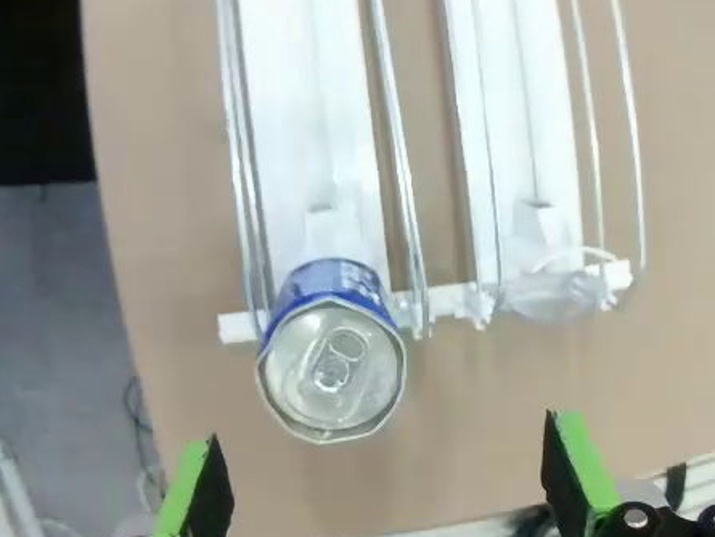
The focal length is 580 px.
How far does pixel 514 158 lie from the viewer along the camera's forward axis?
316 mm

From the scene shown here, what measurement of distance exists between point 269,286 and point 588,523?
0.803 ft

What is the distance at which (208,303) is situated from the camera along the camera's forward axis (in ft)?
1.083

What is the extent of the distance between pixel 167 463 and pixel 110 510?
48.61 inches

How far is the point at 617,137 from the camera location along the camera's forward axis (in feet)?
1.058

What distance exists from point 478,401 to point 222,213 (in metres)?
0.190

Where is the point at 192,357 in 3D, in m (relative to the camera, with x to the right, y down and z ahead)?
(-0.099, 0.053, 0.335)

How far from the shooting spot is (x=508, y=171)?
317mm

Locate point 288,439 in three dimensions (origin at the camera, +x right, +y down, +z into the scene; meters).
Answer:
(-0.043, 0.105, 0.346)

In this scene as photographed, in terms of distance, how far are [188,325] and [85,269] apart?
3.456ft

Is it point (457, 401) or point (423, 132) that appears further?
point (457, 401)

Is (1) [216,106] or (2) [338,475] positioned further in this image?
(2) [338,475]

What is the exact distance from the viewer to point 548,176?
12.53 inches

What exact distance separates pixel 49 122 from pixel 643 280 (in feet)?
2.694

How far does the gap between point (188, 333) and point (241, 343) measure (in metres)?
0.032

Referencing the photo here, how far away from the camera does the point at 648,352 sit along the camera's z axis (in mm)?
346

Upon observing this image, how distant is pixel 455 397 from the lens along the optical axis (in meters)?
0.345

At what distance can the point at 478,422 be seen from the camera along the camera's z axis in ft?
1.144

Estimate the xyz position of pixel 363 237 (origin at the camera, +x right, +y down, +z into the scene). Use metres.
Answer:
(0.003, -0.017, 0.318)

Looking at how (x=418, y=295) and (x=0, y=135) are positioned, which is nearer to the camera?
(x=418, y=295)

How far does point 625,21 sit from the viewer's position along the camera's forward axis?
0.311 meters

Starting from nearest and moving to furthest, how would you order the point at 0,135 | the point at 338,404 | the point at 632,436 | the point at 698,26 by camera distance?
the point at 338,404 → the point at 698,26 → the point at 632,436 → the point at 0,135

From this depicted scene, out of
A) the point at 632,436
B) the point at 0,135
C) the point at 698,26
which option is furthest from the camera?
the point at 0,135
